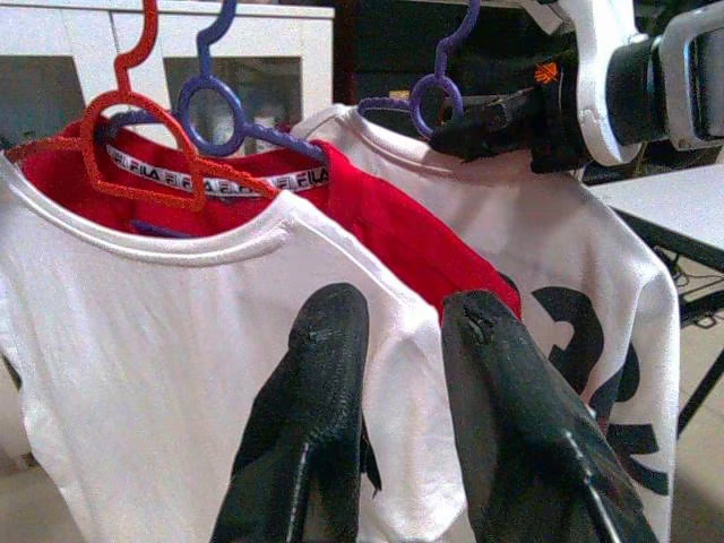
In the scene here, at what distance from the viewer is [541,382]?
0.064 metres

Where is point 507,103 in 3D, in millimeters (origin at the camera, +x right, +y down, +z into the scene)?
(81, -96, 255)

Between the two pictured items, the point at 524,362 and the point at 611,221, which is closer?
the point at 524,362

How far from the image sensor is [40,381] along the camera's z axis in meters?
0.343

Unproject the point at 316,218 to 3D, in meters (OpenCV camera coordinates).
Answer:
(-0.024, -0.028, 0.235)

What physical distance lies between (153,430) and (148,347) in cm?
8.6

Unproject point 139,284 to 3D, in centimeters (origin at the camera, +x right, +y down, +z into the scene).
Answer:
(-13.9, 0.7, 28.5)

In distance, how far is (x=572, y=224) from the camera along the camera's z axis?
0.960 feet

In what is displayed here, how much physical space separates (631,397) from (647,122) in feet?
0.623

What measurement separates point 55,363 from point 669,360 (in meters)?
0.418

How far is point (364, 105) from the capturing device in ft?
1.120

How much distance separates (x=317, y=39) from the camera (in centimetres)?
83.7

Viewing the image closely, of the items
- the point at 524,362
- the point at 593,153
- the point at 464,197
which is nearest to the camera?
the point at 524,362

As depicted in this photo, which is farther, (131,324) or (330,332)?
(131,324)

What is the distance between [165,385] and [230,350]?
0.079 m

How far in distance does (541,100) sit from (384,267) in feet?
0.418

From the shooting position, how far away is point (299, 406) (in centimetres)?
6.4

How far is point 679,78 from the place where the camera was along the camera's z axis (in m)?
0.198

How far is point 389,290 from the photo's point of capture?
0.760 feet

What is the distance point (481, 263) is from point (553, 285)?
9.1 centimetres

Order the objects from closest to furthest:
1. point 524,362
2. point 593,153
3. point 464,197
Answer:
1. point 524,362
2. point 593,153
3. point 464,197

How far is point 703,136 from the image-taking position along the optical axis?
201mm

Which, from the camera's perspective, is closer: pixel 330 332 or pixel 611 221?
pixel 330 332
